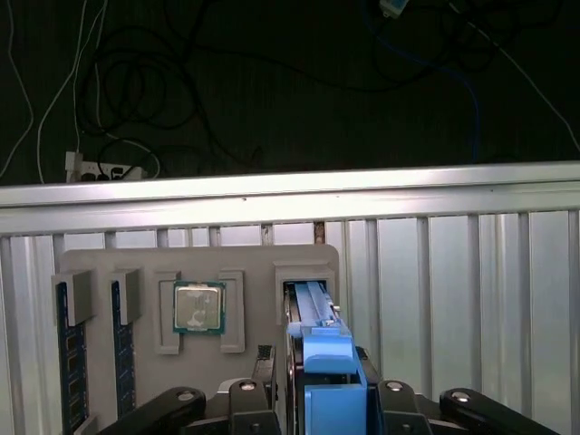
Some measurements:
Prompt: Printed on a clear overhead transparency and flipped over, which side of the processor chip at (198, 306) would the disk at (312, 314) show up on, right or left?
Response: left

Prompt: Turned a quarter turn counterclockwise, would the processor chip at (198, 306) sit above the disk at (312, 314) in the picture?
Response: no

